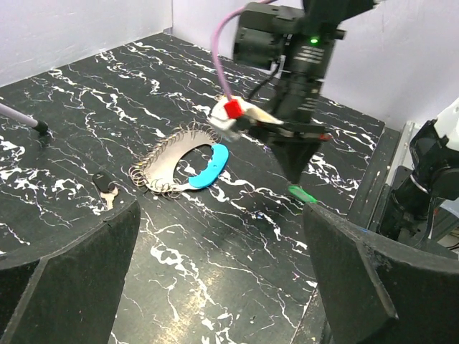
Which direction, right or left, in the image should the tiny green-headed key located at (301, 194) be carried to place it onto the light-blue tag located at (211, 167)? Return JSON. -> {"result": "left"}
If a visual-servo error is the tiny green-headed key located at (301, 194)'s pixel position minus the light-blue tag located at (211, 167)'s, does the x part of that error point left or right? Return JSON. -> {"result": "right"}
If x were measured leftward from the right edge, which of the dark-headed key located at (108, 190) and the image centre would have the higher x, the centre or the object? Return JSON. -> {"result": "the object"}
